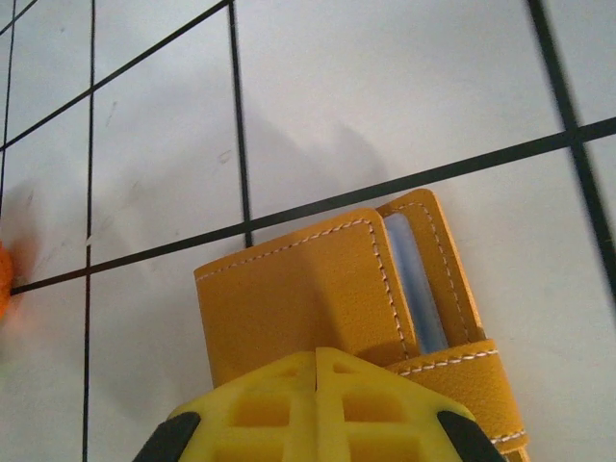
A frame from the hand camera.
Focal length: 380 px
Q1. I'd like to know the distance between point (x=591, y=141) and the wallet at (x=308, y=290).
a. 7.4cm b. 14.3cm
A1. a. 7.4cm

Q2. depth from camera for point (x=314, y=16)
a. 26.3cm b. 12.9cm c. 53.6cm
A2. b. 12.9cm

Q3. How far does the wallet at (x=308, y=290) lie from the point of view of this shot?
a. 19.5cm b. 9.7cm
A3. b. 9.7cm

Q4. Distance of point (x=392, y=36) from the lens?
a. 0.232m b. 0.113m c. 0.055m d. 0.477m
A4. b. 0.113m

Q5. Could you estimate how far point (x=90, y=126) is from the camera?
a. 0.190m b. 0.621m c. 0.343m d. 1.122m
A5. a. 0.190m

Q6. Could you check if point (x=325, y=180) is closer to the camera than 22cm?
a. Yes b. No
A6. a. Yes

